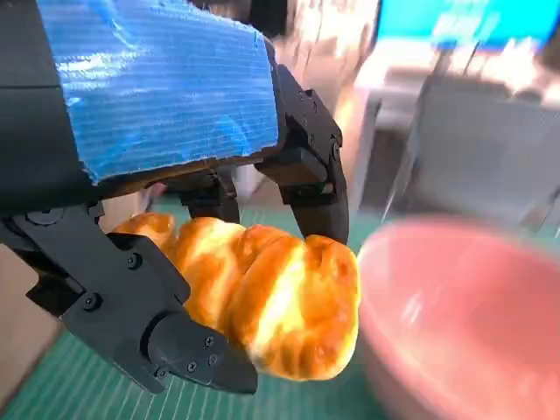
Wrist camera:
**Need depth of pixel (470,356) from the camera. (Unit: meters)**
0.303

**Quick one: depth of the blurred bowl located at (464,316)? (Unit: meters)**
0.317

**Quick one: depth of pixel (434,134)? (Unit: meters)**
1.038

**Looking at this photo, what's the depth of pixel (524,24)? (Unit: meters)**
1.152

